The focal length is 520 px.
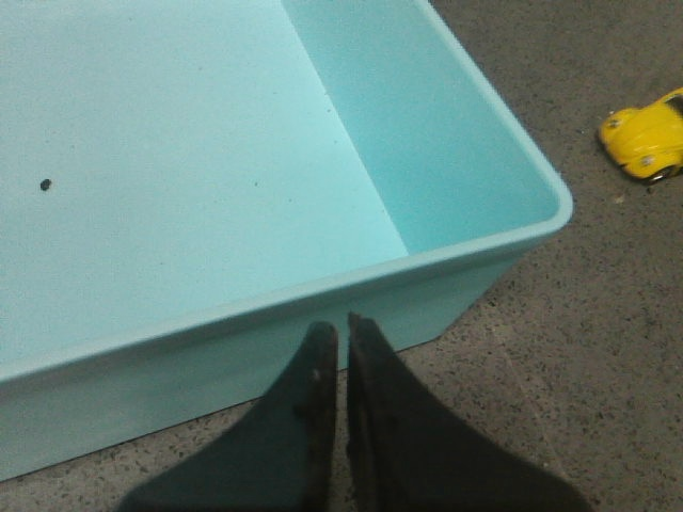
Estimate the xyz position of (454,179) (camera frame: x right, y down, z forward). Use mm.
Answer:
(45, -22, 212)

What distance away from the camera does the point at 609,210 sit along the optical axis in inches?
12.27

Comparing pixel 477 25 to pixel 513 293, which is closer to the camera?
pixel 513 293

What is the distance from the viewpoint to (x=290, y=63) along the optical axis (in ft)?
1.089

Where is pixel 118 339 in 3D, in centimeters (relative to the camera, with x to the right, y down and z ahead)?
(-5.2, 2.4, 12.3)

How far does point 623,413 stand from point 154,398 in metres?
0.205

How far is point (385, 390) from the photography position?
0.083 m

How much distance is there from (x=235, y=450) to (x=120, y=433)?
0.148m

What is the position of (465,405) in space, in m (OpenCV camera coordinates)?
(0.054, 0.075, 0.233)

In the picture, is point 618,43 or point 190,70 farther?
point 618,43

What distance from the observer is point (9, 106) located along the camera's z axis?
0.280 metres

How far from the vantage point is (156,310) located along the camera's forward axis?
23.0 cm

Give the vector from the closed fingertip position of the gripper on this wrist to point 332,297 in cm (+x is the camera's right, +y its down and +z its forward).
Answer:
(-0.2, -1.6, 2.7)

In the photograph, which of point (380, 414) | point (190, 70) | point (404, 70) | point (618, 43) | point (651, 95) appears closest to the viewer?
point (380, 414)

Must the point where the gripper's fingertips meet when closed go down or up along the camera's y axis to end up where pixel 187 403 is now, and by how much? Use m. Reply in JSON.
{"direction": "down", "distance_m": 0.026}

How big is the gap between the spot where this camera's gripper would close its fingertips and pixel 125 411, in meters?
0.086

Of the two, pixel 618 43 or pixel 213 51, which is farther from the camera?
pixel 618 43

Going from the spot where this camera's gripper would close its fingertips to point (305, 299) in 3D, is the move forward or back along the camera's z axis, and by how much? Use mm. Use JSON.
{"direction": "forward", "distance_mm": 22}

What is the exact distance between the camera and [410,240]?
0.259 meters

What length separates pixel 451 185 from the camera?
214mm

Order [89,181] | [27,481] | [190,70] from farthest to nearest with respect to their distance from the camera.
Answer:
1. [190,70]
2. [89,181]
3. [27,481]

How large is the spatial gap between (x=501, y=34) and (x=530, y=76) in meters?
0.046

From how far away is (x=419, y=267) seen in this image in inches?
5.80

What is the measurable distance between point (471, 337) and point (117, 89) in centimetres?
23.4

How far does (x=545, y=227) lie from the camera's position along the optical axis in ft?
0.524

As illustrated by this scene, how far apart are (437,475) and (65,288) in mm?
214

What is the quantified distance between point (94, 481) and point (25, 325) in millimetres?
70
